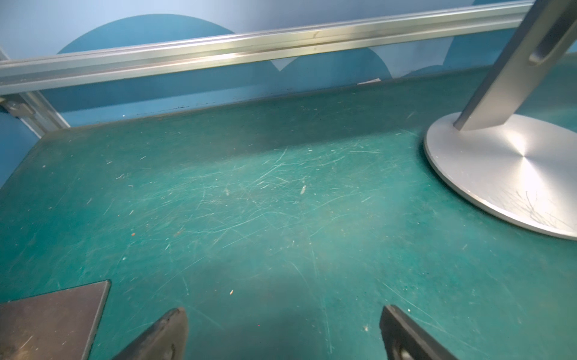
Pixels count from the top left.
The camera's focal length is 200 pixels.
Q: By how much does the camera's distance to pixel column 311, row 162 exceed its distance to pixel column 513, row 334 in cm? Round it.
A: 11 centimeters.
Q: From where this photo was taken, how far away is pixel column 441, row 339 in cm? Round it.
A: 14 centimeters.
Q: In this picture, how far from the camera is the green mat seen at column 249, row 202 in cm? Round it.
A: 22 centimeters.
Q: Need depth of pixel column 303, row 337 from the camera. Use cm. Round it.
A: 14 centimeters.
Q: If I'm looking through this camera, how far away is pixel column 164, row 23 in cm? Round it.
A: 28 centimeters.
